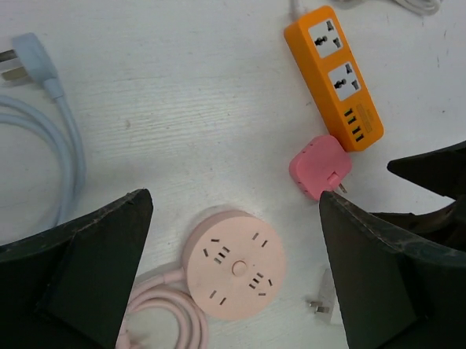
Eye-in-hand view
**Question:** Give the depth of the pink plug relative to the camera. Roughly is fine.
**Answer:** 34 centimetres

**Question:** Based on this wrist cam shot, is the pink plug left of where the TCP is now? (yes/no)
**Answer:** no

